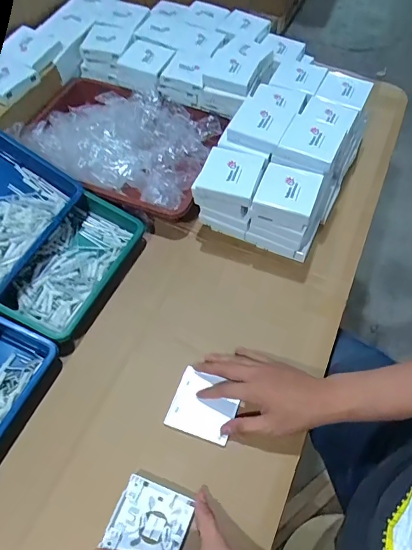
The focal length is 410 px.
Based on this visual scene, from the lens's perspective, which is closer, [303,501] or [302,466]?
[303,501]

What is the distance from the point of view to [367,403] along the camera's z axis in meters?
0.449

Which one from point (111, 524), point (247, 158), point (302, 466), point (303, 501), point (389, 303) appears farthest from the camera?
point (389, 303)

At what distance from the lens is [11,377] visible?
0.549m

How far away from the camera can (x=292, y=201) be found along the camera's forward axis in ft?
1.898

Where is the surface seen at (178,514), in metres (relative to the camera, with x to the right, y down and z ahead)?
(-0.032, 0.284, 0.470)

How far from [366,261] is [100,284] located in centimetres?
112.8

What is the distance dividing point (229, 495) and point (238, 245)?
38.0 centimetres

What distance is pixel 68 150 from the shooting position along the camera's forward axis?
70.4cm

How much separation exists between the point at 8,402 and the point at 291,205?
0.455 meters

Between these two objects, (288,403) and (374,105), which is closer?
(288,403)

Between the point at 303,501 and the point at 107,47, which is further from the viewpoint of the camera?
the point at 303,501

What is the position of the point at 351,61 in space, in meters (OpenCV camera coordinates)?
(0.696, -1.015, 1.969)

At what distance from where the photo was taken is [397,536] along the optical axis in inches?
11.45

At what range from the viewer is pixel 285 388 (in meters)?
0.483

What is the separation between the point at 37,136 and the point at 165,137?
212 millimetres

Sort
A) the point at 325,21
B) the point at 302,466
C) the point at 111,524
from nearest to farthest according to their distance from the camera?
the point at 111,524
the point at 302,466
the point at 325,21

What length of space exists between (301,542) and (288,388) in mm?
823

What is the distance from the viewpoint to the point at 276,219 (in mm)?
596

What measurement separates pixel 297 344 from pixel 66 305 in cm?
34.1

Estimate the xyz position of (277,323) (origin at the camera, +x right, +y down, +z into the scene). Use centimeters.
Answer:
(11.2, 7.6, 62.6)

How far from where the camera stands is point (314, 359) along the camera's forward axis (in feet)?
1.892

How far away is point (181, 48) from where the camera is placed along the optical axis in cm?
75.8
